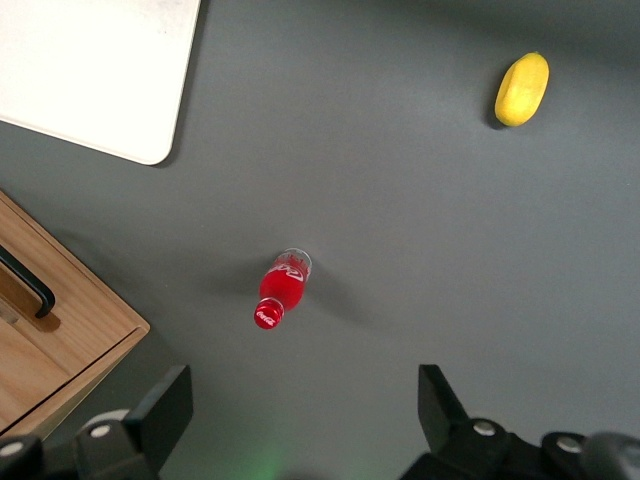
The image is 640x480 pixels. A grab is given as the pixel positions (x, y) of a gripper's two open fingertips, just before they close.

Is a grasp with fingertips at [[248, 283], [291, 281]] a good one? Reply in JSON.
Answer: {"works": false, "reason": "misses"}

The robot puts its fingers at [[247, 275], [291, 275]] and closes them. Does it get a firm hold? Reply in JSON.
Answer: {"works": false, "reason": "misses"}

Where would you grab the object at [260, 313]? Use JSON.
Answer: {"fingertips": [[251, 296], [292, 315]]}

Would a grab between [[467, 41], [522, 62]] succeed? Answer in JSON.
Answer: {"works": false, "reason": "finger_hits_object"}

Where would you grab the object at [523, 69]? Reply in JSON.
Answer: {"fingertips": [[491, 70], [542, 114]]}

